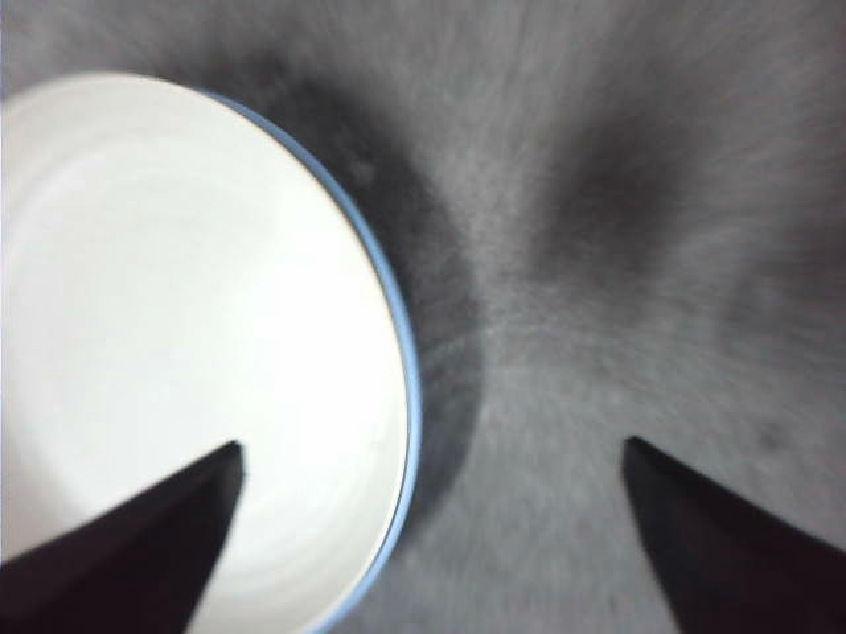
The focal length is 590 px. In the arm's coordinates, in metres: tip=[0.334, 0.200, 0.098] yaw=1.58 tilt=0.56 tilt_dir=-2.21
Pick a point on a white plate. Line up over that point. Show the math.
White plate: at (172, 329)
Where the gripper would land: (532, 403)
Error right in the image ≈ -0.131 m
Error up in the image ≈ 0.018 m
Image right, in the arm's axes = (cos(yaw), sin(yaw)) = (cos(1.58), sin(1.58)) = (-0.009, 1.000)
Image up, in the arm's axes = (-sin(yaw), cos(yaw)) = (-1.000, -0.009)
Move = error right · image right + error up · image up = -0.131 · (-0.009, 1.000) + 0.018 · (-1.000, -0.009) = (-0.017, -0.131) m
Goal = tip + move = (0.334, 0.200) + (-0.017, -0.131) = (0.317, 0.069) m
Length of the move = √((-0.017)² + (-0.131)²) = 0.132 m
Lined up to begin with (within 0.02 m)? 0.132 ≥ 0.02, so no
